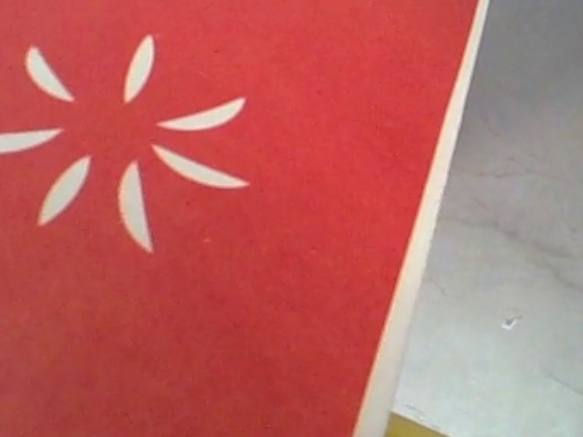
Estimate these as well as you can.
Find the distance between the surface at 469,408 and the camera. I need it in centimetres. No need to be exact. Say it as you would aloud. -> Thirty-six centimetres
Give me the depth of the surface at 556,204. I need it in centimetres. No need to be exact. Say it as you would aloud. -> Thirty-five centimetres
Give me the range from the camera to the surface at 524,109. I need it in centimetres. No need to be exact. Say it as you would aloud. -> Thirty-five centimetres
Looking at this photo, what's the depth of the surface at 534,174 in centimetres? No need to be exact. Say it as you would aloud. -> Thirty-five centimetres
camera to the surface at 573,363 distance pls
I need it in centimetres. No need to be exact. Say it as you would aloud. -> Thirty-five centimetres
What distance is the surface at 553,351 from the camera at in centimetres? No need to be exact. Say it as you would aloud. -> Thirty-five centimetres
